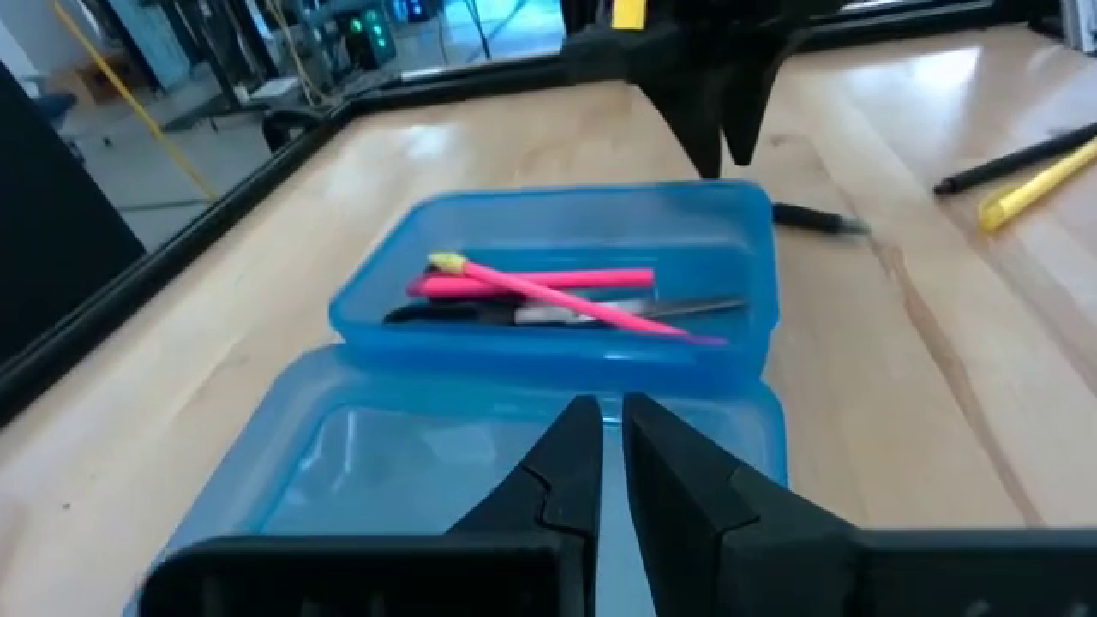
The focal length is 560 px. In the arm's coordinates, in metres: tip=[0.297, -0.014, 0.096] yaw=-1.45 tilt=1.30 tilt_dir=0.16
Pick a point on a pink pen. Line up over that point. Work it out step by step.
Pink pen: at (451, 263)
Going straight down, the gripper lands: below the image
Gap right in the image ≈ -0.078 m
Gap up in the image ≈ 0.195 m
Image right, in the arm's axes = (cos(yaw), sin(yaw)) = (cos(-1.45), sin(-1.45)) = (0.121, -0.993)
Image up, in the arm's axes = (-sin(yaw), cos(yaw)) = (0.993, 0.121)
Move = gap right × image right + gap up × image up = -0.078 × (0.121, -0.993) + 0.195 × (0.993, 0.121) = (0.184, 0.101) m
Goal = tip + move = (0.297, -0.014) + (0.184, 0.101) = (0.481, 0.087) m
Length of the move = √(0.184² + 0.101²) = 0.210 m
Lined up before moving (within 0.02 m)? 0.210 ≥ 0.02, so no
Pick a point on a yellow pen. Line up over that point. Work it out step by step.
Yellow pen: at (1015, 197)
Going straight down, the gripper lands: below the image
Gap right in the image ≈ 0.234 m
Gap up in the image ≈ 0.204 m
Image right, in the arm's axes = (cos(yaw), sin(yaw)) = (cos(-1.45), sin(-1.45)) = (0.121, -0.993)
Image up, in the arm's axes = (-sin(yaw), cos(yaw)) = (0.993, 0.121)
Move = gap right × image right + gap up × image up = 0.234 × (0.121, -0.993) + 0.204 × (0.993, 0.121) = (0.231, -0.208) m
Goal = tip + move = (0.297, -0.014) + (0.231, -0.208) = (0.528, -0.222) m
Length of the move = √(0.231² + (-0.208)²) = 0.311 m
Lined up before moving (within 0.02 m)? 0.311 ≥ 0.02, so no
